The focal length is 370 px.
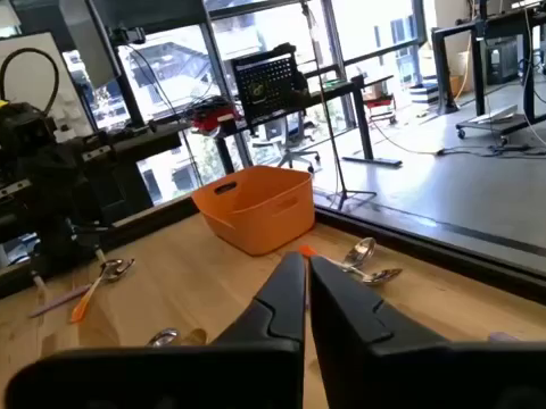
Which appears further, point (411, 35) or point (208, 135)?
point (411, 35)

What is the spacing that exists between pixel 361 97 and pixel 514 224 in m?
1.765

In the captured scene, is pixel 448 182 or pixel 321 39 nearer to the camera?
pixel 448 182

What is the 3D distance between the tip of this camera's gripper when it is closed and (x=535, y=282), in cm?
30.5

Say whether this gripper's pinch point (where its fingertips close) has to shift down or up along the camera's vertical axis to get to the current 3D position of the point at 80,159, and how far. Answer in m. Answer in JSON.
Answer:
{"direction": "up", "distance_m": 0.087}

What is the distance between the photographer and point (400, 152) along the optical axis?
139.68 inches

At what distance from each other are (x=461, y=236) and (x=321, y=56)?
120.58 inches

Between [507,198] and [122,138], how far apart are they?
223.8 cm

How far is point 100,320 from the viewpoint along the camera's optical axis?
0.481 m

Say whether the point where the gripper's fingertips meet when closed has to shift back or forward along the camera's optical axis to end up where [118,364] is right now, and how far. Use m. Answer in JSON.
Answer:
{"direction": "back", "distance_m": 0.075}

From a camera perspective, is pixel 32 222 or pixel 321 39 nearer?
pixel 32 222

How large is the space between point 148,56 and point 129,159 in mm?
2750

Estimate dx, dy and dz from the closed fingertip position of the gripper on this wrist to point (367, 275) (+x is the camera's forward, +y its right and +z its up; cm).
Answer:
(30.9, 9.6, -6.2)

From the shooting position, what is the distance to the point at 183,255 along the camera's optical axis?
0.605 metres

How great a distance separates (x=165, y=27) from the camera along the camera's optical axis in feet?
11.386

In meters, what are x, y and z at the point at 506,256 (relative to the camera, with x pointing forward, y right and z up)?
(1.745, 1.126, -0.249)

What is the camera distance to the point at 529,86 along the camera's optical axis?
2.924 meters

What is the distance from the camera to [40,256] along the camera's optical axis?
68.5 cm

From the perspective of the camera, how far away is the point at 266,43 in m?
3.992

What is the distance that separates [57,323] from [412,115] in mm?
4574

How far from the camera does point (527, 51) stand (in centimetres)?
280.1

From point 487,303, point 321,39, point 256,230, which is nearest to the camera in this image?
point 487,303

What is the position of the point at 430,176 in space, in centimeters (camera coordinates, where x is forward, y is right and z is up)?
(287.2, 123.8, 22.0)

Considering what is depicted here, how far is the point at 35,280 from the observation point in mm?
637

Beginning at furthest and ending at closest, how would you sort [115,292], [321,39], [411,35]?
[411,35] > [321,39] > [115,292]

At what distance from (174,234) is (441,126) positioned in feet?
12.815

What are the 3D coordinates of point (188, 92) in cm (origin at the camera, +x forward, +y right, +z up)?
(363.0, -83.3, 110.3)
